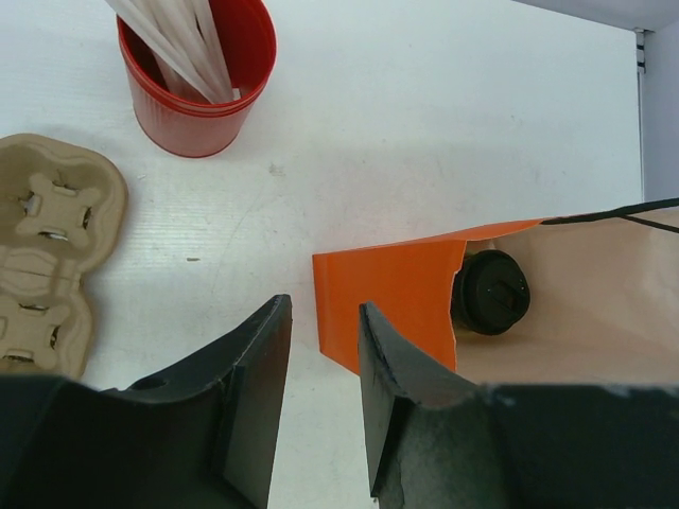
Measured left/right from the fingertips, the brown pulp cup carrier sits 24cm to the left.
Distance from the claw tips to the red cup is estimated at 25cm.
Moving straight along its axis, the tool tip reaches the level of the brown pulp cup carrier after 19cm.
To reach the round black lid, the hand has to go right.
